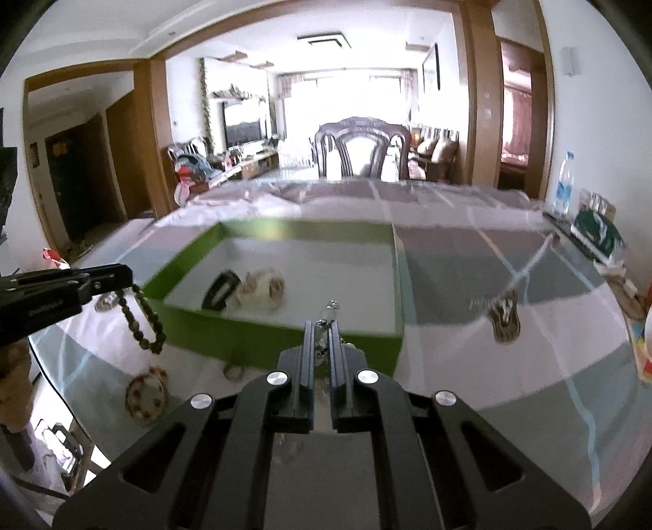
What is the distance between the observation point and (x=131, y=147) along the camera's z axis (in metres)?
2.53

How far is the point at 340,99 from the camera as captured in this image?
16.068ft

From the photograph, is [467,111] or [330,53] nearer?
[467,111]

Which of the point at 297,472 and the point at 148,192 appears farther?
the point at 148,192

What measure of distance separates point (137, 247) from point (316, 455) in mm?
607

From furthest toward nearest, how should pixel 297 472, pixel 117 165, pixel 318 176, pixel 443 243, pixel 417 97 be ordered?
pixel 417 97 > pixel 117 165 > pixel 318 176 > pixel 443 243 > pixel 297 472

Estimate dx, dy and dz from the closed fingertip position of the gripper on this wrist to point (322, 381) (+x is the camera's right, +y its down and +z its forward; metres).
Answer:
(-0.001, 0.073, 0.090)

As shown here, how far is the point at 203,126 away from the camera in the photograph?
3286mm

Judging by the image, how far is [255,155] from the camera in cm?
433.8

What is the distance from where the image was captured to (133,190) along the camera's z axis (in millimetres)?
2931

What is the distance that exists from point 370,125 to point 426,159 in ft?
6.40

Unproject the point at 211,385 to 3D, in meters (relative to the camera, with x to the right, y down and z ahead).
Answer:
(-0.113, 0.122, 0.216)

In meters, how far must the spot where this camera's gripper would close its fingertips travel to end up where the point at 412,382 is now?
0.14

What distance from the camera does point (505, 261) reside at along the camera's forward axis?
0.37 meters

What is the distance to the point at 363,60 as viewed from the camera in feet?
13.24

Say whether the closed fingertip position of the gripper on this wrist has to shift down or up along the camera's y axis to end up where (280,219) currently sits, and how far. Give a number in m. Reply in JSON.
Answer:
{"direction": "up", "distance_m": 0.104}

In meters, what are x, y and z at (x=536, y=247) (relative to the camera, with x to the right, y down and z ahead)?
(0.470, -0.039, 0.403)

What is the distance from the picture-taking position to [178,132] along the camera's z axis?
9.198ft

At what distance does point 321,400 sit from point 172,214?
0.72 meters

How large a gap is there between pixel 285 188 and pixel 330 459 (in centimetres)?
73.6

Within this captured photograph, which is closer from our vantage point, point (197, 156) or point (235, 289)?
point (235, 289)

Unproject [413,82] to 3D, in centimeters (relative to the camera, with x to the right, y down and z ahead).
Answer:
(205.7, -414.6, 433.2)

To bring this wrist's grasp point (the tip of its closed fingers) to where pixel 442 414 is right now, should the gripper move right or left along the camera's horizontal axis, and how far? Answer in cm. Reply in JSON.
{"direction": "right", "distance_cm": 3.3}

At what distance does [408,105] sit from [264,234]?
5.93 m

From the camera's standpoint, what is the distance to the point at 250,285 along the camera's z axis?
0.33m

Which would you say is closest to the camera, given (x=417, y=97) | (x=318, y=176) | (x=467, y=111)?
(x=318, y=176)

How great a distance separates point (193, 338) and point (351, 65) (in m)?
6.28
